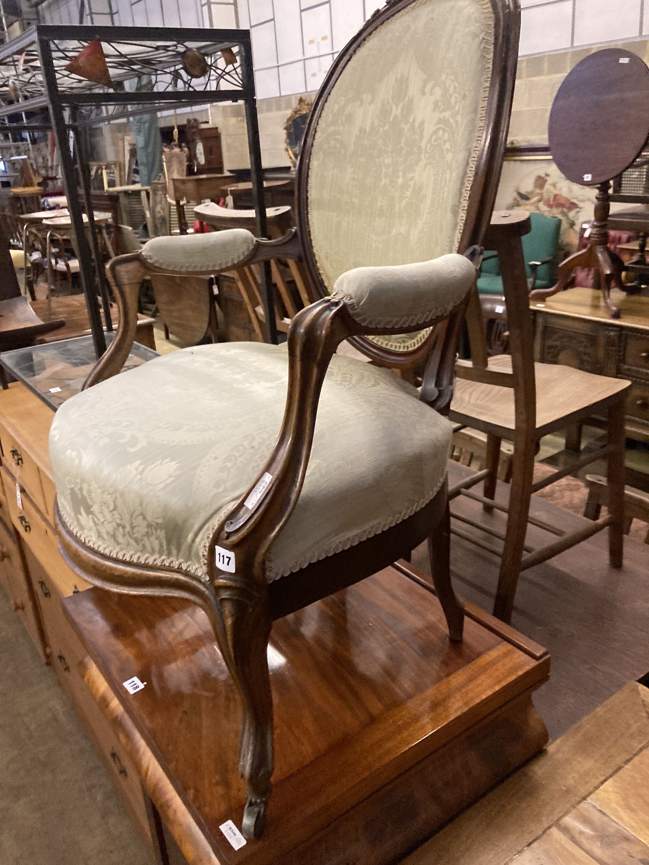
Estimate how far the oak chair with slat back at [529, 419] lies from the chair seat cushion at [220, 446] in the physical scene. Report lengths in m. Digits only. 0.824
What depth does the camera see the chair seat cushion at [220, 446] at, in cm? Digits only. 126.5
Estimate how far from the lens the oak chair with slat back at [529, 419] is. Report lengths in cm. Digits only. 188.2
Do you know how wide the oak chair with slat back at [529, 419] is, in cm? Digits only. 35.8
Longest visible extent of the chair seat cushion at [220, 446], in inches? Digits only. 21.5
